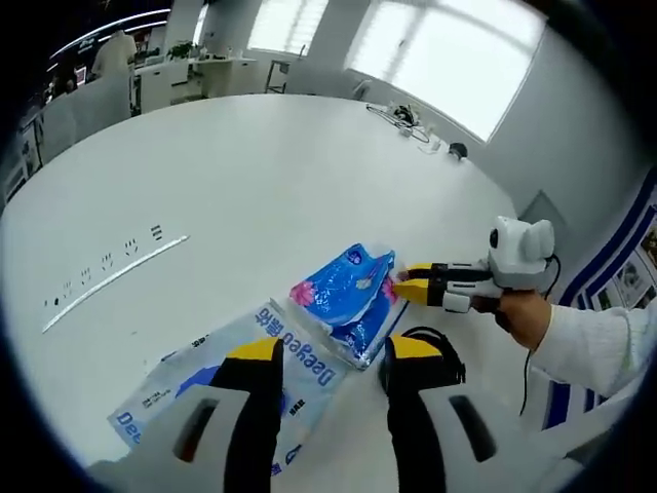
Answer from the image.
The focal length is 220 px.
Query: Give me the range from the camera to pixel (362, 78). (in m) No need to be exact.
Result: 1.82m
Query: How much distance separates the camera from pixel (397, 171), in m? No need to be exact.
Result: 0.54m
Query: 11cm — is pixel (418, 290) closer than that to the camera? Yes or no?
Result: no
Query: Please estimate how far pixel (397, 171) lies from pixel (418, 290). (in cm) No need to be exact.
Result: 40cm
